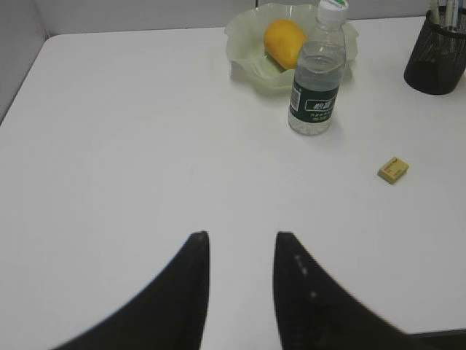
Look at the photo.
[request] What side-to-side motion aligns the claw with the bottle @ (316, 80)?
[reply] 9.4 centimetres to the right
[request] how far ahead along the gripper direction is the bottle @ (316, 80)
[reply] 33.5 centimetres
